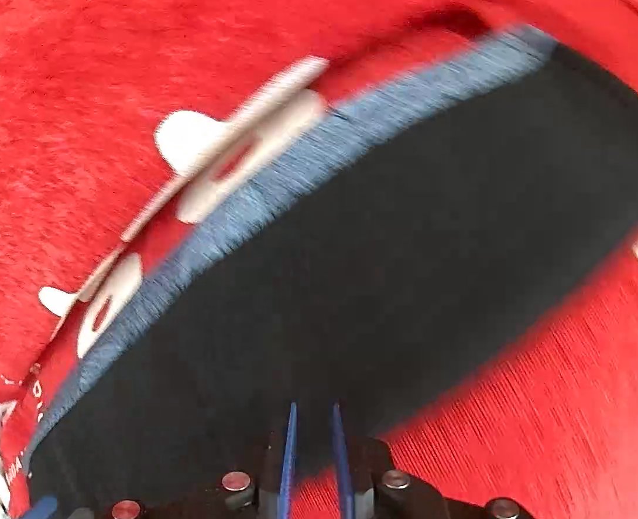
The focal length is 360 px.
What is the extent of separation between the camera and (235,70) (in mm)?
205

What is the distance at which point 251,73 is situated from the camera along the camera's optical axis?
20.8cm

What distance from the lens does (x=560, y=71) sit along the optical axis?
16.6cm

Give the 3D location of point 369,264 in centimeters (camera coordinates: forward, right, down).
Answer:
(17.8, 2.5, 0.2)

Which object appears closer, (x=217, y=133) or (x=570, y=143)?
(x=570, y=143)

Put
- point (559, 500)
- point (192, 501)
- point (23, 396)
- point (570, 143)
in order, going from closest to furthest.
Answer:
1. point (192, 501)
2. point (559, 500)
3. point (570, 143)
4. point (23, 396)

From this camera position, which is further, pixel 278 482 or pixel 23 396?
pixel 23 396

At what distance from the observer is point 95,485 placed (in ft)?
0.782

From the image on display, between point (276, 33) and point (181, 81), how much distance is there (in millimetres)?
67

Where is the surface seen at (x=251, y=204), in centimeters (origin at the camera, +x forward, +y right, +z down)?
(22.2, -4.2, -3.5)

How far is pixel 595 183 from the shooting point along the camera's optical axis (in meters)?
0.140

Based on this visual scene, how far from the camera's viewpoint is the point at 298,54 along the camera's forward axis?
20.6 cm

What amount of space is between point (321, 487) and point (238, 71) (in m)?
0.252

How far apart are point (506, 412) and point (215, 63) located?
0.255 m

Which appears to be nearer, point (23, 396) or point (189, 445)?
point (189, 445)

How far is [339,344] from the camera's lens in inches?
6.75

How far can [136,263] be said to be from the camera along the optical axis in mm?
269

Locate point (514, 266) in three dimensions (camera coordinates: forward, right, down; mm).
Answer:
(146, 88, 0)

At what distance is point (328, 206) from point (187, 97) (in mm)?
120

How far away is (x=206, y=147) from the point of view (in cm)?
22.8

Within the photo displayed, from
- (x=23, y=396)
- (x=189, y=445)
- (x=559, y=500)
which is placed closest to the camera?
(x=559, y=500)

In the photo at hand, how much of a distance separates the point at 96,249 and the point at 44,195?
65mm

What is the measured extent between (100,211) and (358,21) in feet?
0.743
